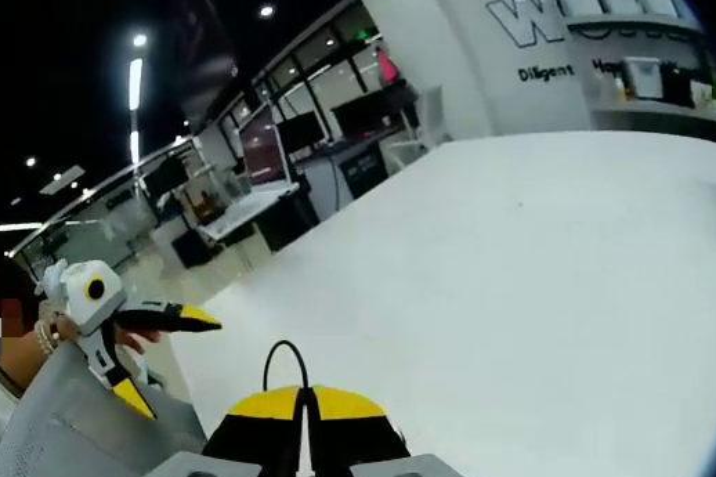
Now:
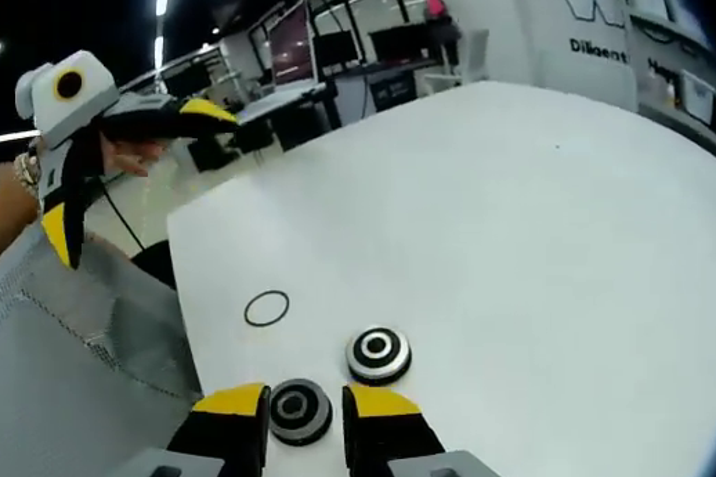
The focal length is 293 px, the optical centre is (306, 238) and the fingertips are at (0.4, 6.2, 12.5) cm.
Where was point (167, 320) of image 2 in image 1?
[189, 433]
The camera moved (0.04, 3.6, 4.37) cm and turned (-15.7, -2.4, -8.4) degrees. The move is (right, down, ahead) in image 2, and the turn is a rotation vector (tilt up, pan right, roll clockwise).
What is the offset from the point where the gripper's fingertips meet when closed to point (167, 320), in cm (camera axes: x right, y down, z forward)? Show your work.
Same point in image 1: (189, 433)
Lens distortion: too large to triangulate
Depth ~ 30.6 cm
Right of the camera ~ -16.2 cm
Down from the camera ~ 9.5 cm
From the fingertips = (right, down, depth) - fingertips = (-16.2, 9.5, 30.6) - (0.4, 6.2, 12.5) = (-16.6, 3.3, 18.1) cm
Is that point where the fingertips would close? no
